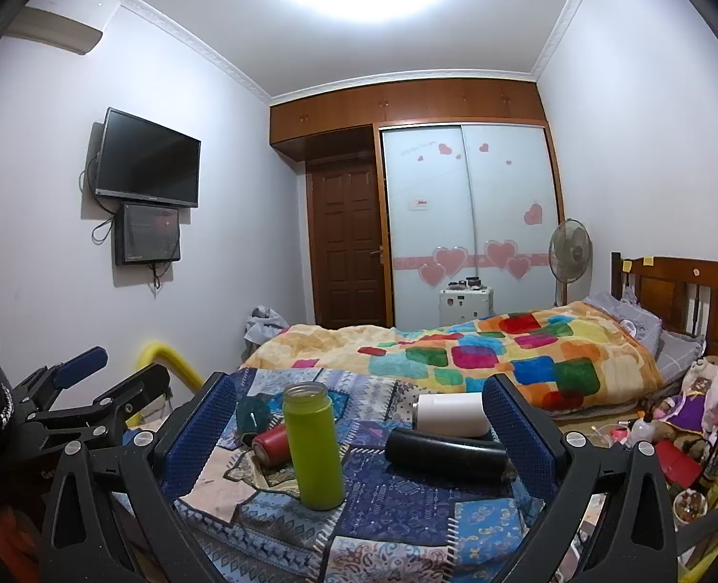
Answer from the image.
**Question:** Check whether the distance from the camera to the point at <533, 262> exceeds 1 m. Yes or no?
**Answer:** yes

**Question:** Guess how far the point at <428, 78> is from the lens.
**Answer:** approx. 2.00 m

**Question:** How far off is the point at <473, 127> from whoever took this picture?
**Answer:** approx. 2.04 m

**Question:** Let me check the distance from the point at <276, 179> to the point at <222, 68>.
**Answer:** approx. 1.23 m

